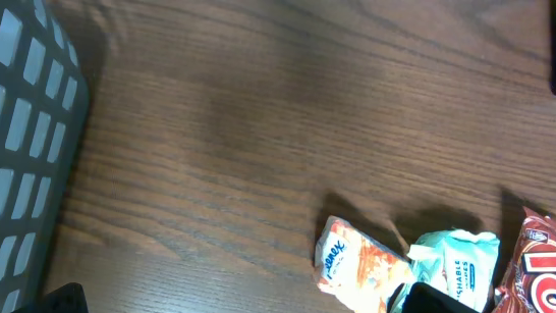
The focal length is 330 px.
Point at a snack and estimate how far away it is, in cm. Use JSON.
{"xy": [362, 271], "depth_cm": 21.8}
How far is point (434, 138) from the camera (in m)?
0.269
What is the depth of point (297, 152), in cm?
26.6
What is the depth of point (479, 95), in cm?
27.3
